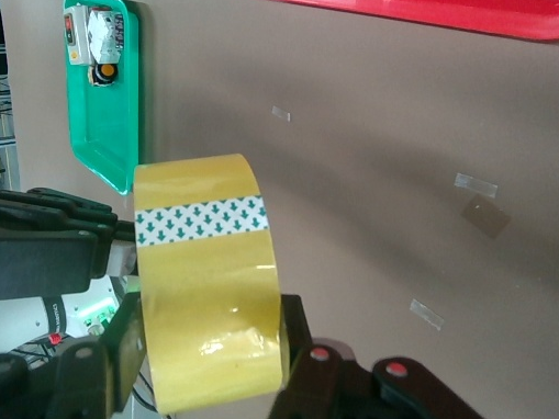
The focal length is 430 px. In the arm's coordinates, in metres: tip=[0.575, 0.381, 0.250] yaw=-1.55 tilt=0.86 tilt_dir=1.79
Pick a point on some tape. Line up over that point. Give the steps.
Tape: pixel (211, 292)
Going straight down, the gripper lands at: (231, 309)
Error right in the picture ≈ -0.007 m
Error up in the picture ≈ 0.006 m
Picture right, in the arm's axes = (cos(yaw), sin(yaw)) = (cos(-1.55), sin(-1.55)) = (0.021, -1.000)
Picture up, in the arm's axes = (-sin(yaw), cos(yaw)) = (1.000, 0.021)
Move = error right × picture right + error up × picture up = -0.007 × (0.021, -1.000) + 0.006 × (1.000, 0.021) = (0.006, 0.007) m
Target = tip + move = (0.575, 0.381) + (0.006, 0.007) = (0.581, 0.388) m
Distance to move = √(0.006² + 0.007²) = 0.009 m
Already lined up (within 0.02 m)? 0.009 < 0.02, so yes
